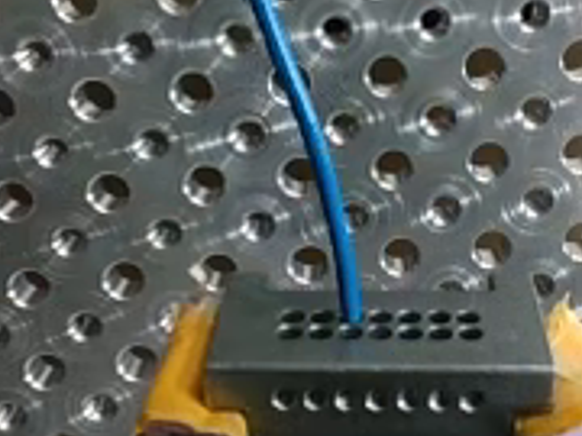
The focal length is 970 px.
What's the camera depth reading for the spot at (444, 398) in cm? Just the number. 11.4
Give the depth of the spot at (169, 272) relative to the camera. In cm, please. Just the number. 21.4
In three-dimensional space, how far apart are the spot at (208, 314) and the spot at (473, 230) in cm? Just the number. 9.1
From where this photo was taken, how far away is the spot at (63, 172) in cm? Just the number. 20.7
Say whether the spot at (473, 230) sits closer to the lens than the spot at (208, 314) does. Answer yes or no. No.
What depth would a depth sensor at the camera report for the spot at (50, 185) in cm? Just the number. 20.8
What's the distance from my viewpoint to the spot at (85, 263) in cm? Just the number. 21.3
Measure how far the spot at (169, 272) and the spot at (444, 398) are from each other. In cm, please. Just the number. 11.0
